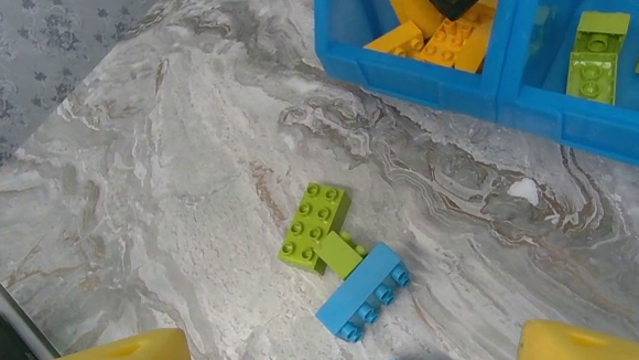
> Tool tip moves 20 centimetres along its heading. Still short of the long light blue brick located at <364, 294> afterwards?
No.
